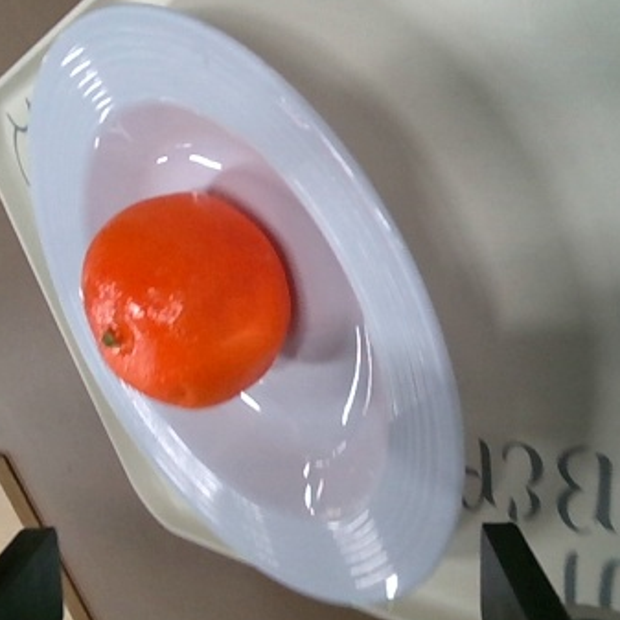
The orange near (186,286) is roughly 6.5 centimetres across.
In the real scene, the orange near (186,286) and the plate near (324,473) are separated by 10.0 centimetres, point to point.
